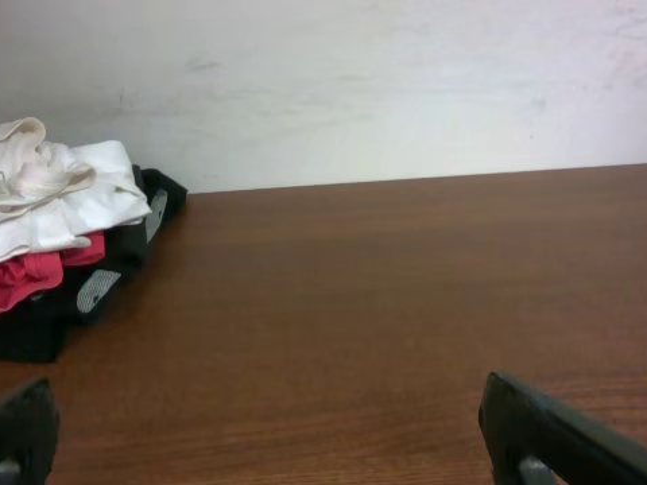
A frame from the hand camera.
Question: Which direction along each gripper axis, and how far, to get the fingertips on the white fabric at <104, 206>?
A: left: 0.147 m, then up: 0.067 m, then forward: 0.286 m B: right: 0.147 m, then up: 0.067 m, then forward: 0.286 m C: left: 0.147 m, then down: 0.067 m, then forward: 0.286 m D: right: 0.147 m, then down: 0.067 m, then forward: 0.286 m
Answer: C

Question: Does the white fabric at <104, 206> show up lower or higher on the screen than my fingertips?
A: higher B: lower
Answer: A

